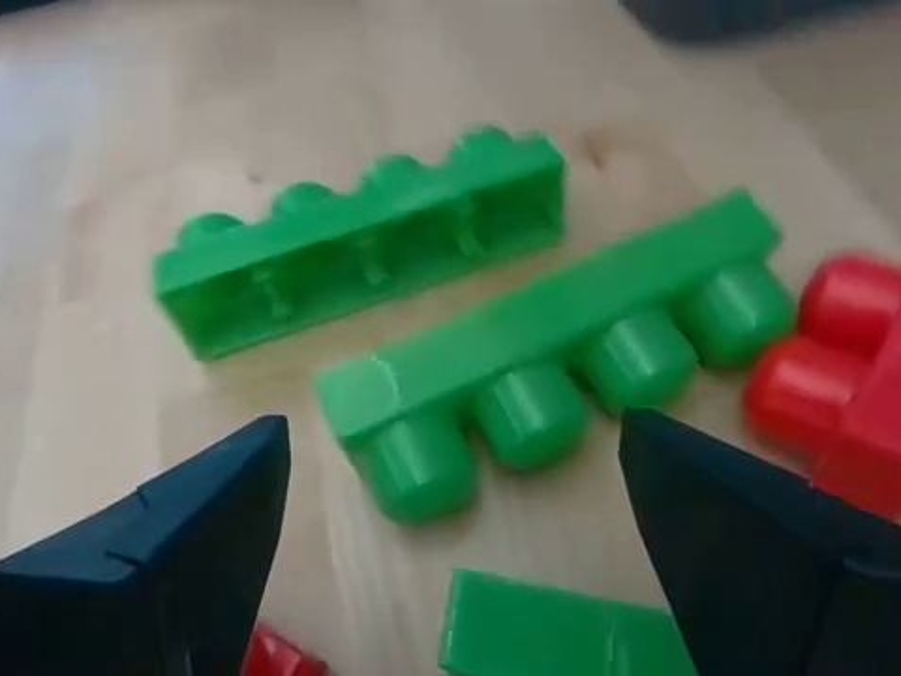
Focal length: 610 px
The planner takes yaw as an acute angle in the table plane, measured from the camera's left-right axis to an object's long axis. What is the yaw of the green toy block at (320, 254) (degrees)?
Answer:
Approx. 20°
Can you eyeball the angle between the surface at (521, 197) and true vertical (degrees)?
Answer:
Approx. 5°
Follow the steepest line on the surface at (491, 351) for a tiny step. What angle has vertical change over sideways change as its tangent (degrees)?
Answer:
Approx. 4°
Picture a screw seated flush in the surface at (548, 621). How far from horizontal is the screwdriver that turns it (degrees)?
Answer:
Approx. 87°
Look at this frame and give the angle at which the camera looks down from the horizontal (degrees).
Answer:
Approx. 57°
